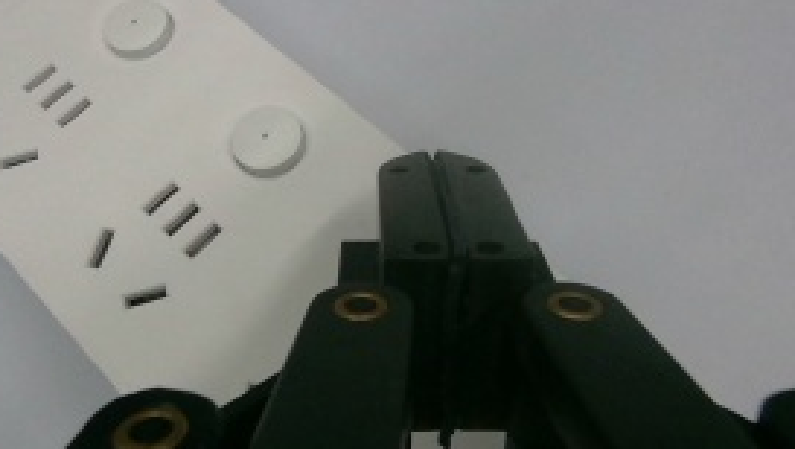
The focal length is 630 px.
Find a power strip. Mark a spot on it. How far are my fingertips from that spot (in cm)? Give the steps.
Where the fingertips would meet: pixel (415, 211), depth ≈ 10.8 cm
Power strip: pixel (158, 164), depth ≈ 12.5 cm
Ahead = object depth - fingertip depth = 12.5 - 10.8 = 1.7 cm
Right of the fingertips ≈ -5.0 cm
Down from the fingertips ≈ -1.0 cm
Total distance = √(ahead² + right² + down²) = √(1.7² + (-5.0)² + (-1.0)²) = 5.4 cm
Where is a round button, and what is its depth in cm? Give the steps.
Position in the image: (135, 21)
Edges: (109, 42), (167, 14)
Size in the image = √((167 - 109)² + (42 - 14)²) = 64 px
True size ≈ 1.4 cm
Depth = focal length × true size / size in the image = 630 × 1.4 / 64 = 13.8 cm
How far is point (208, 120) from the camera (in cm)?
12.8
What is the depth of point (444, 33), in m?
0.170
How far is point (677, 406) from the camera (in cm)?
6.1
